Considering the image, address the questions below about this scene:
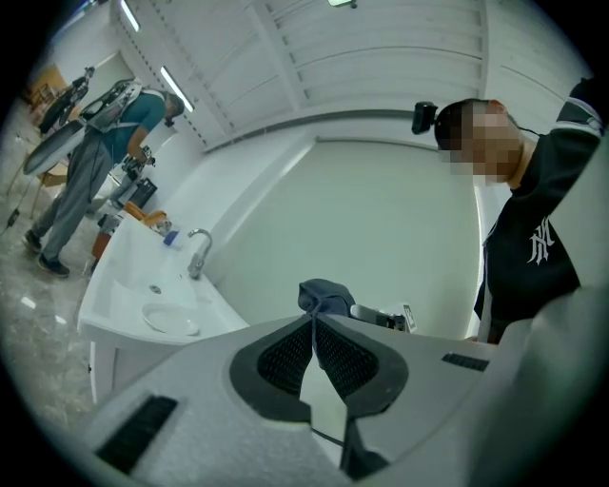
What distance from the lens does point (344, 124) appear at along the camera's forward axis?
1.32 m

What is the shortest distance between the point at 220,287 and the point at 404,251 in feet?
3.83

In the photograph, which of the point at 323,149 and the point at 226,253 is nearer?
the point at 226,253

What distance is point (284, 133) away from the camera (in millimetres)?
1706

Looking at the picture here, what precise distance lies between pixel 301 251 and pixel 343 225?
0.996ft

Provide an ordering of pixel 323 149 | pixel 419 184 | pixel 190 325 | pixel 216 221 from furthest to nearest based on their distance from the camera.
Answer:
1. pixel 323 149
2. pixel 216 221
3. pixel 419 184
4. pixel 190 325

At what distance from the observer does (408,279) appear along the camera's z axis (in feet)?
1.93

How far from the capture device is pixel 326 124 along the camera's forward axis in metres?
1.43

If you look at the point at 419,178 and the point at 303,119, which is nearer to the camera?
the point at 419,178

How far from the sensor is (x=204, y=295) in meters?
0.58

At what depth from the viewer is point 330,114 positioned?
1358mm

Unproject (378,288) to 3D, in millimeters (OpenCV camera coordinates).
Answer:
(329, 213, 617)

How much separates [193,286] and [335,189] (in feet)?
3.58

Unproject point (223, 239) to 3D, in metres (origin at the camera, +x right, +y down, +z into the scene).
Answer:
(-0.696, -0.033, 1.081)

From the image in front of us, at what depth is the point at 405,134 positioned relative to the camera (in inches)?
40.97

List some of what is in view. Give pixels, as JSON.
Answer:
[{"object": "cloth", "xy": [324, 295]}, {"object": "plate", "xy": [171, 321]}]

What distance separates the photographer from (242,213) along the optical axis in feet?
3.87

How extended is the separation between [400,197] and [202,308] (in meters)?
1.27
